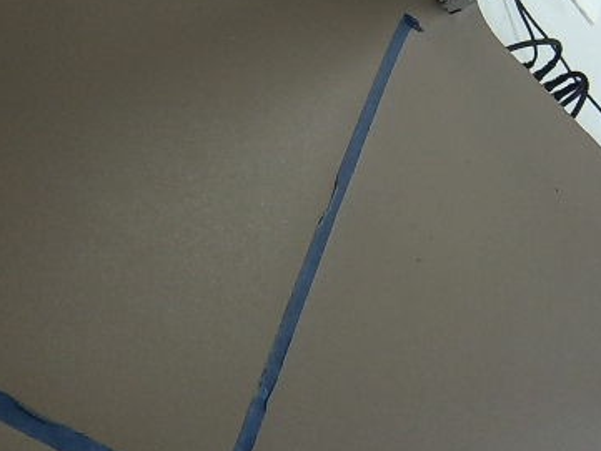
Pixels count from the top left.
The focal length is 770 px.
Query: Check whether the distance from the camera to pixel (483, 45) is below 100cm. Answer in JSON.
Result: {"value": true}
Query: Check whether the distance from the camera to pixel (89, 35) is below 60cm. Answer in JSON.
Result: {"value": true}
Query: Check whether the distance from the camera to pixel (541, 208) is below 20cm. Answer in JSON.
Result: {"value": false}
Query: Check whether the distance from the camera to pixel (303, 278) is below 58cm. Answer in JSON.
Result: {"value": true}
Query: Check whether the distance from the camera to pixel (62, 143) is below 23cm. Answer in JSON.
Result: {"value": false}
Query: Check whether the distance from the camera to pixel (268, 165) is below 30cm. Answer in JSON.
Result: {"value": false}
